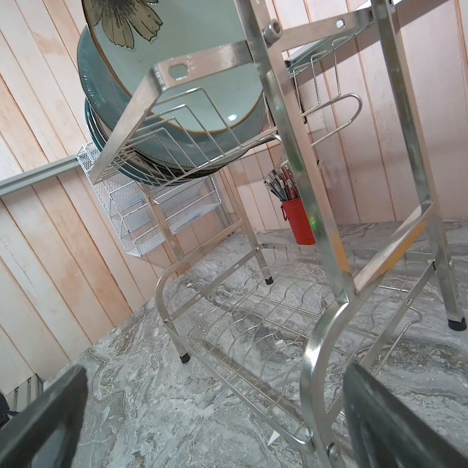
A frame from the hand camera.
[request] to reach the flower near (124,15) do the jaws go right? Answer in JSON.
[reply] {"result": false}
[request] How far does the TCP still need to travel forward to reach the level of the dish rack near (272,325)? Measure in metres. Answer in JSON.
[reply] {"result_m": 0.265}
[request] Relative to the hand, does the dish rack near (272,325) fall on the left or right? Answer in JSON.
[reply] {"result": "right"}
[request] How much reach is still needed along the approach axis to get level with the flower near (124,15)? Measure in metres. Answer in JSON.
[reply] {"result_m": 0.258}
